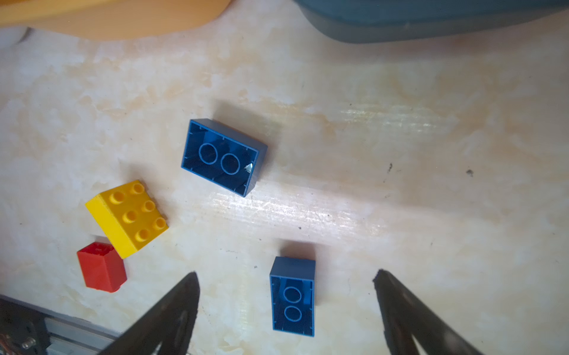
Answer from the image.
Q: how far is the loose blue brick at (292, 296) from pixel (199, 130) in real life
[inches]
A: About 5.1in, straight-line.
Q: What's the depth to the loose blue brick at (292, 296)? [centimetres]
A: Roughly 14.6cm.
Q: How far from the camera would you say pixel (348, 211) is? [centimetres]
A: Somewhere near 14.3cm.
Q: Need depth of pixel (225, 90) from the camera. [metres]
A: It's 0.139m away.
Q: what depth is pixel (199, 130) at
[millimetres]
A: Estimated at 133mm.
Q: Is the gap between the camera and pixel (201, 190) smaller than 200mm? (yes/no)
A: Yes.
